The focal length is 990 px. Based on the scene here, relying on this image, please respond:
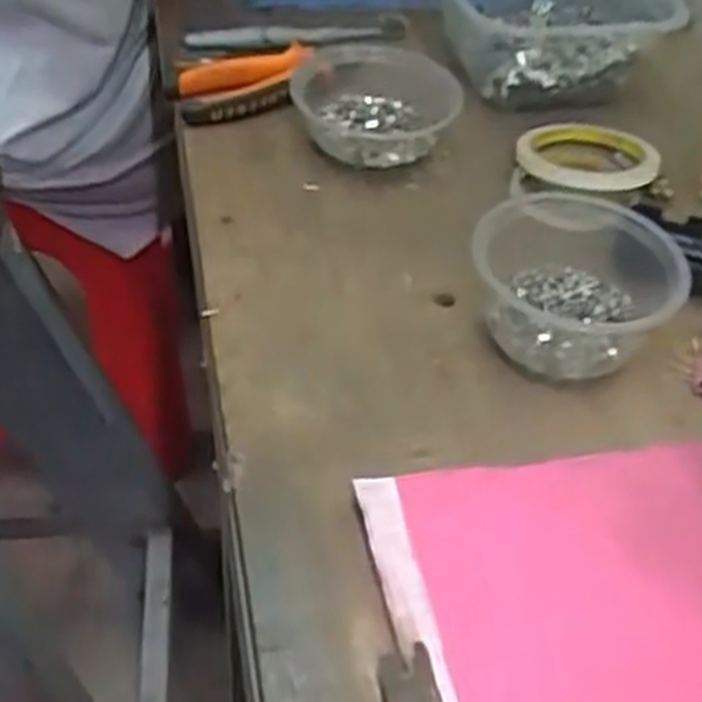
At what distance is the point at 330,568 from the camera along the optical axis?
1.487ft

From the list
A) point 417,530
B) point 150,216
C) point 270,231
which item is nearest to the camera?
point 417,530

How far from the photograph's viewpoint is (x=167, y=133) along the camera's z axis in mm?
1010

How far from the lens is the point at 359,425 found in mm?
512

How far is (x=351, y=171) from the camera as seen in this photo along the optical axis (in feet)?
2.174

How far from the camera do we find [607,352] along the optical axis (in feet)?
1.771

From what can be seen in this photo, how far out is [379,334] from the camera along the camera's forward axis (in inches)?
21.62

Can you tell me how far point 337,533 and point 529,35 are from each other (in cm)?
40.7

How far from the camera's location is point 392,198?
642mm

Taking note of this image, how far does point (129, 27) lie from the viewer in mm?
928

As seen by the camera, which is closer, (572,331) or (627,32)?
(572,331)

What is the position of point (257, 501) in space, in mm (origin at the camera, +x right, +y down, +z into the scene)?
(-45, 73, 480)

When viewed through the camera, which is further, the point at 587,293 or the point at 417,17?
the point at 417,17

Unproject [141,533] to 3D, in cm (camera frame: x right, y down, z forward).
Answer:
(-22.9, 19.9, 109.2)

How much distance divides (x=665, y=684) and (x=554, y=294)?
0.233 metres

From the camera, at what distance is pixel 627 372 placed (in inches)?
21.36

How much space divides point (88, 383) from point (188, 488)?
0.393 m

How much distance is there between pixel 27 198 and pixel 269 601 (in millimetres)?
705

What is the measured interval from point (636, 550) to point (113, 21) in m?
0.698

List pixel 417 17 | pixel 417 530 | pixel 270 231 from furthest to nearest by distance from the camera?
pixel 417 17, pixel 270 231, pixel 417 530

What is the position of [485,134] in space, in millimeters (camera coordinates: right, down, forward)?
(98, -158, 718)

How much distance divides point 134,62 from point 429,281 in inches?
20.65
